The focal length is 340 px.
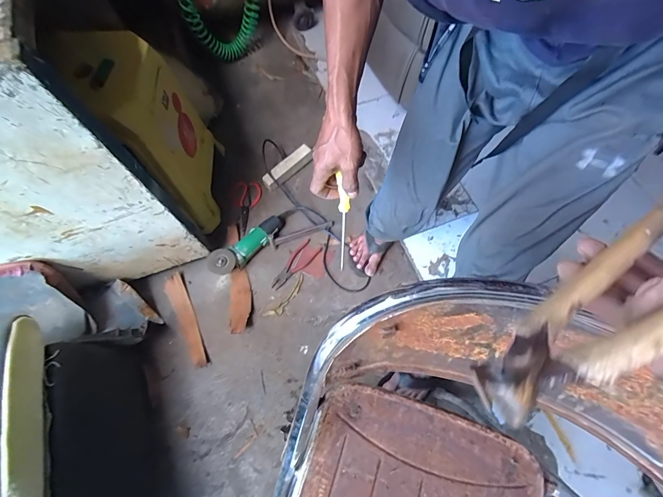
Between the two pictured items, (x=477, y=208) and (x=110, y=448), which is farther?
(x=477, y=208)

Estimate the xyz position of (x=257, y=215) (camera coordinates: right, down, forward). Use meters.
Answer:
(-0.246, -0.110, 1.144)

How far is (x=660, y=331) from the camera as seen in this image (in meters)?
0.151

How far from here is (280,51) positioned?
4.795 ft

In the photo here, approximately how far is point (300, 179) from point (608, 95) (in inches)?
35.74

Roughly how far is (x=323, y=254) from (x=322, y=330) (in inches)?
9.52

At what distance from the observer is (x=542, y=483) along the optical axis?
1.723 ft

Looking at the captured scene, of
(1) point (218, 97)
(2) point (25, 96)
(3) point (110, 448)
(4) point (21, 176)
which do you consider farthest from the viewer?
(1) point (218, 97)

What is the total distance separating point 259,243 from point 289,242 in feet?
0.314

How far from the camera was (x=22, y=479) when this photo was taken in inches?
21.27

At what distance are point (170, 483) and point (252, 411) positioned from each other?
23.3cm

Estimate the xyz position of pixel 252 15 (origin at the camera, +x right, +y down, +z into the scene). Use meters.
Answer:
(-0.320, -0.944, 1.386)

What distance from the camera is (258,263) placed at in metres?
1.067

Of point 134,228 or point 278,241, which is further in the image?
point 278,241

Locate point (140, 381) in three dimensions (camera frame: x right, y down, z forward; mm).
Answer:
(-497, 346, 892)

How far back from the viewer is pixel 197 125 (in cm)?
103.6

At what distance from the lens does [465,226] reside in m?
1.138

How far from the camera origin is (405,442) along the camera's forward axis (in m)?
0.541

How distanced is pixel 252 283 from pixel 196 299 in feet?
0.560

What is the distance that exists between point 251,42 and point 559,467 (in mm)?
1791

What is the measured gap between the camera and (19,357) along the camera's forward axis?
1.975 feet

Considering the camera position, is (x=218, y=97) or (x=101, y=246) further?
(x=218, y=97)

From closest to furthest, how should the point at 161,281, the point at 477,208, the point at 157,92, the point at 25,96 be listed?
the point at 25,96, the point at 157,92, the point at 161,281, the point at 477,208
